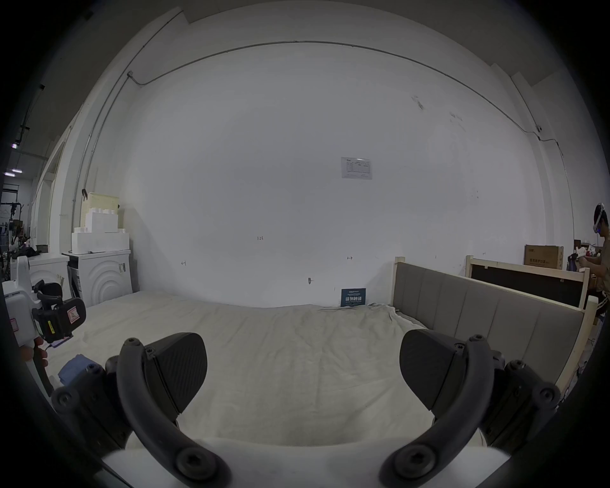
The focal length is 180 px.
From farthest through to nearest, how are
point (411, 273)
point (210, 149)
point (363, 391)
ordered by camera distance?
point (210, 149), point (411, 273), point (363, 391)

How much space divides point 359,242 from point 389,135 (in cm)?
90.0

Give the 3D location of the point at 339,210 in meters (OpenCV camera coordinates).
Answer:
(0.228, -0.231, 1.185)

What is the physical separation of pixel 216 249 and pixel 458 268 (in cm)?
198.0

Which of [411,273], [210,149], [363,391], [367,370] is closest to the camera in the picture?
[363,391]

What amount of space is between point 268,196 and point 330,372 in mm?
1063

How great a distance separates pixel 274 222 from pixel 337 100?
112.4 cm

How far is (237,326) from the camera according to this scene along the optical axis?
0.822 meters

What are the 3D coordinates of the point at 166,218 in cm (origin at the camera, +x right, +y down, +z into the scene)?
(-113.1, -21.2, 117.2)

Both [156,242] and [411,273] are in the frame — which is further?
[156,242]

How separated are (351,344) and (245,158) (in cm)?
130.6

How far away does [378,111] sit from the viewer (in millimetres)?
1159

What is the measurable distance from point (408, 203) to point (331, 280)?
808 mm

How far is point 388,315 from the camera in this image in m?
0.899

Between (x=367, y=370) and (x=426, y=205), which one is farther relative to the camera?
(x=426, y=205)

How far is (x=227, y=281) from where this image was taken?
118.5 centimetres

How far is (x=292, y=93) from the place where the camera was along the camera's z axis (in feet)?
3.757

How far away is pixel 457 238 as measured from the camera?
1.189 m

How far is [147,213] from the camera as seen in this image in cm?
117.2

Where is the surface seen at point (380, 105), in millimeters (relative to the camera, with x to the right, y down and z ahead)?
(638, -1186, 1157)

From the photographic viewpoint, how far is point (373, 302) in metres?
1.198

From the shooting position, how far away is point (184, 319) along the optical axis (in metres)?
0.791

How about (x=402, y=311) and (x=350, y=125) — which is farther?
(x=350, y=125)
